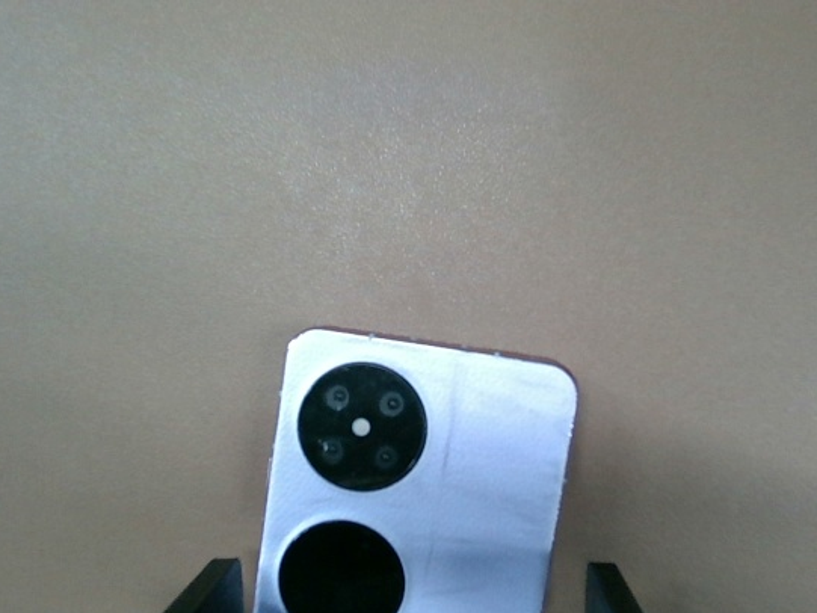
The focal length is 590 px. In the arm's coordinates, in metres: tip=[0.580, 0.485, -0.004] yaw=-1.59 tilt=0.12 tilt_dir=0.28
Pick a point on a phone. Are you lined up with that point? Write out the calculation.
Phone: at (413, 509)
Spot straight below the gripper: (419, 577)
Gap right in the image ≈ 0.000 m
Gap up in the image ≈ 0.023 m
Image right, in the arm's axes = (cos(yaw), sin(yaw)) = (cos(-1.59), sin(-1.59)) = (-0.019, -1.000)
Image up, in the arm's axes = (-sin(yaw), cos(yaw)) = (1.000, -0.019)
Move = gap right · image right + gap up · image up = 0.000 · (-0.019, -1.000) + 0.023 · (1.000, -0.019) = (0.023, 0.000) m
Target = tip + move = (0.580, 0.485) + (0.023, 0.000) = (0.603, 0.485) m
Length of the move = √(0.023² + 0.000²) = 0.023 m
Lined up (within 0.02 m)? 0.023 ≥ 0.02, so no
